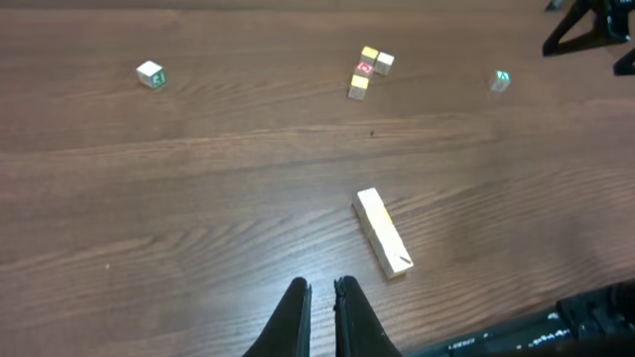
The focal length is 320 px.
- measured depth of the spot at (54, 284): 36.1 centimeters
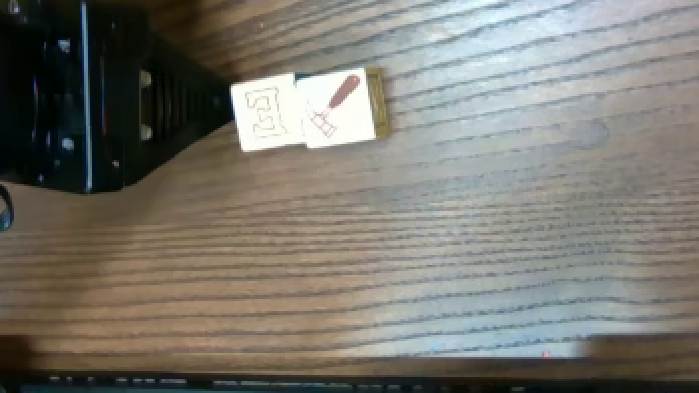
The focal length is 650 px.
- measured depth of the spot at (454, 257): 30.3 centimeters
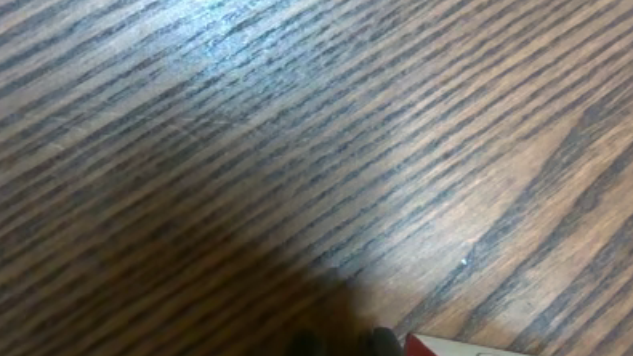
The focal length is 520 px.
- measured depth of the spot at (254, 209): 9.4 centimeters
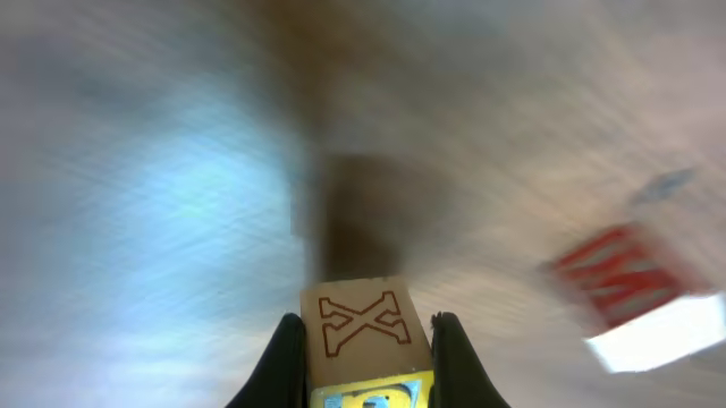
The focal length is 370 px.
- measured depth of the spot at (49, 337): 12.0 centimeters
